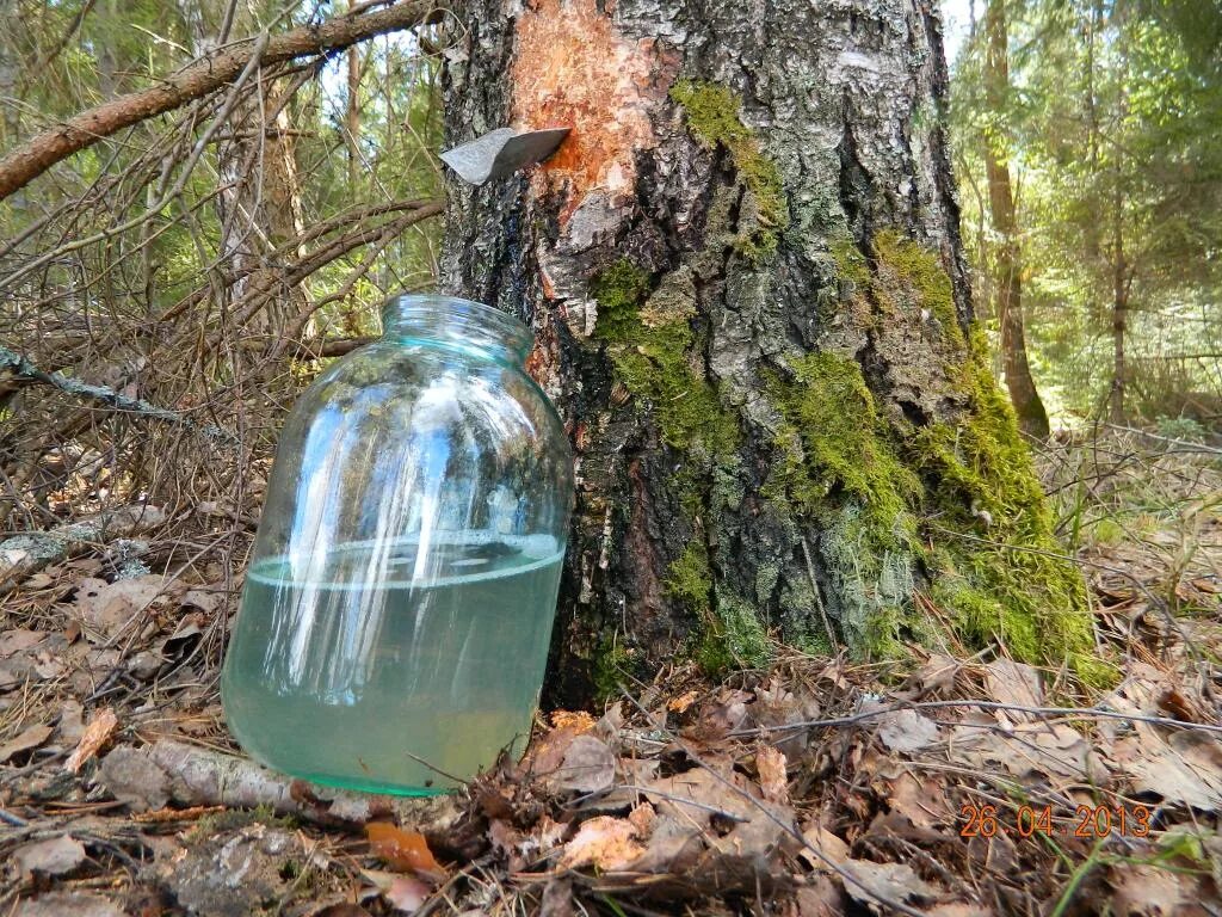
(1) How wide is the glass jar at 405,560 from the gripper's point of view? Roughly is fine.
Solution: about 146mm
(2) What is the longest measurement of the glass jar at 405,560? Roughly is fine.
Solution: about 241mm
(3) Between the dry branch at 251,788 and the glass jar at 405,560, how far is it? Roughly is fine.
Solution: about 118mm
(4) For this image, determine the depth of the dry branch at 251,788. Roughly is fine.
Solution: about 412mm
